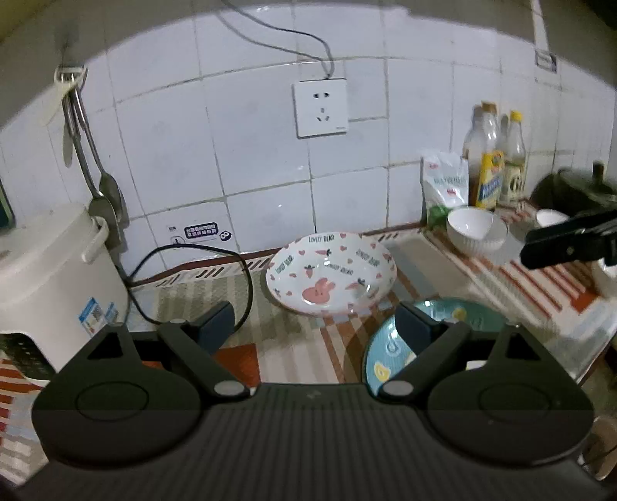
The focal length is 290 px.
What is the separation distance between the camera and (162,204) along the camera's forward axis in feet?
1.489

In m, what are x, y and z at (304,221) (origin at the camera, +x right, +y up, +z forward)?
(-0.013, 0.030, 0.540)

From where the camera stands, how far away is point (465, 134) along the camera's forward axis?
20.56 inches

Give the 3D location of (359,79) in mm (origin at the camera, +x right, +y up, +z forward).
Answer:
(81, 267, 427)

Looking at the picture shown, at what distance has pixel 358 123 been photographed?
467 millimetres

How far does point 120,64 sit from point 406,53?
1.589 ft

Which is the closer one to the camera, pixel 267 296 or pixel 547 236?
pixel 547 236

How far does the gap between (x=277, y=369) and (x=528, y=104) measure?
0.795 metres

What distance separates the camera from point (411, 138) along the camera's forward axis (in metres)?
0.503

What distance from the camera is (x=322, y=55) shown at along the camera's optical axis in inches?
15.51

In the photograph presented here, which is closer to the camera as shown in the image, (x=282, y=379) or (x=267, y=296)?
(x=282, y=379)

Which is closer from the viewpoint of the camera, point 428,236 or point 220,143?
point 220,143

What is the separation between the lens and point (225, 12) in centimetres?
32.2

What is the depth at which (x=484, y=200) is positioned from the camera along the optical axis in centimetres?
53.4

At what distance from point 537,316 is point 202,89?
622mm

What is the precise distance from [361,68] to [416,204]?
0.303 meters

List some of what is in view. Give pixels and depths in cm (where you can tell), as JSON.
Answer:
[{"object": "white bunny plate", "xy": [332, 271], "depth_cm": 47.2}, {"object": "white bag", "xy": [443, 184], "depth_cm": 54.0}, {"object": "dark pot", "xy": [575, 189]}, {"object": "white ribbed bowl", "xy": [476, 231]}, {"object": "white rice cooker", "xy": [49, 285]}, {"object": "blue egg plate", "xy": [476, 314], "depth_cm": 31.3}]

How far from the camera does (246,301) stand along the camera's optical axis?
1.429ft
